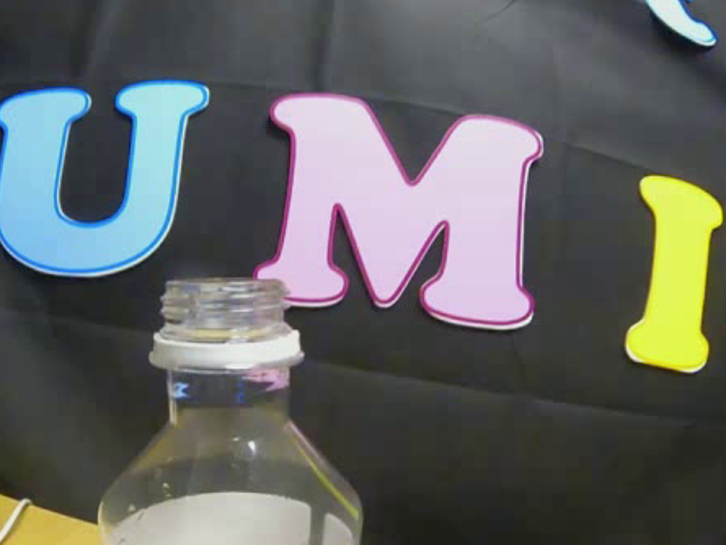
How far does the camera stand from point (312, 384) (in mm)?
620

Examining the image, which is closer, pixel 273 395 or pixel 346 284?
pixel 273 395

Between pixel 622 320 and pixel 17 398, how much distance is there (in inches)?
32.63

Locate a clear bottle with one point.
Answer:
(229, 534)

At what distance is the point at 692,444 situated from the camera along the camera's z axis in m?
0.63

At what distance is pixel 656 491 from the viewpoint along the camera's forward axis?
24.38 inches

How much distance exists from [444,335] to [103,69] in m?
0.63

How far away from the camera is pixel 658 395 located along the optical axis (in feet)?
2.07

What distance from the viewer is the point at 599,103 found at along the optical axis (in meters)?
0.68

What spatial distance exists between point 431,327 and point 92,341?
431mm

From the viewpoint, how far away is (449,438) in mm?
617

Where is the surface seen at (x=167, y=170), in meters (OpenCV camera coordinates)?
(-0.242, -0.157, 0.646)

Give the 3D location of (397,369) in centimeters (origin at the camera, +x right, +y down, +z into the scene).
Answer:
(4.3, 12.9, 62.4)

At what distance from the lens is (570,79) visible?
0.68 m

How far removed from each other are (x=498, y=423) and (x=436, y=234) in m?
0.27

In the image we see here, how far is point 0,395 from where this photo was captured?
1.998 ft

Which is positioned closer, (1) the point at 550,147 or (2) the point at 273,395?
(2) the point at 273,395

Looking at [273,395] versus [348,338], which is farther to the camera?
[348,338]
